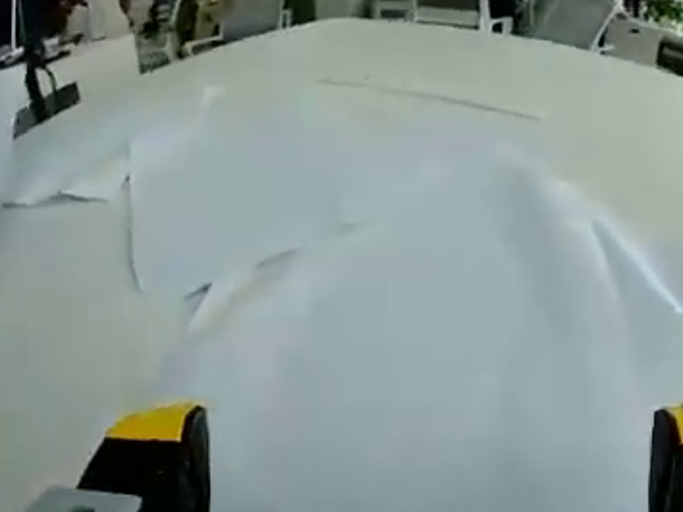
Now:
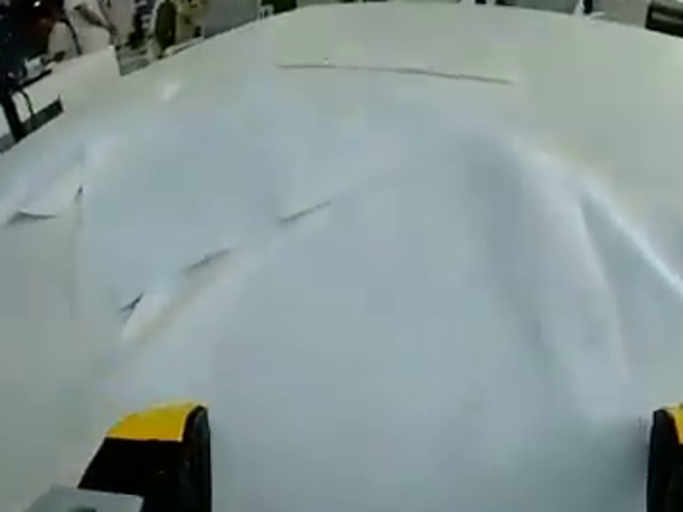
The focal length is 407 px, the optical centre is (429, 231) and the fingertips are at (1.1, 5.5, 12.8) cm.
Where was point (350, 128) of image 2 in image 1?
[390, 148]
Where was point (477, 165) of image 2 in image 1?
[503, 191]
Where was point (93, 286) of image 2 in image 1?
[149, 274]
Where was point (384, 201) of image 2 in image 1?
[421, 219]
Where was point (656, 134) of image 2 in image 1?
[665, 172]
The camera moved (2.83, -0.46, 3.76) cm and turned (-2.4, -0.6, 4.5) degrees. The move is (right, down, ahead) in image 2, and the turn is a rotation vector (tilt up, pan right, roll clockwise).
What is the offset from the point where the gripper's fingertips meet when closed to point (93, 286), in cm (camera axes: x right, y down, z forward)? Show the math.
Same point in image 1: (149, 274)
Lens distortion: too large to triangulate
Depth by eye ≈ 16.3 cm
Right of the camera ≈ -18.2 cm
Down from the camera ≈ 3.0 cm
Offset = (right, down, depth) − fingertips = (-18.2, 3.0, 16.3) − (1.1, 5.5, 12.8) = (-19.3, -2.5, 3.5) cm
Would closing now pinch that exact spot? no
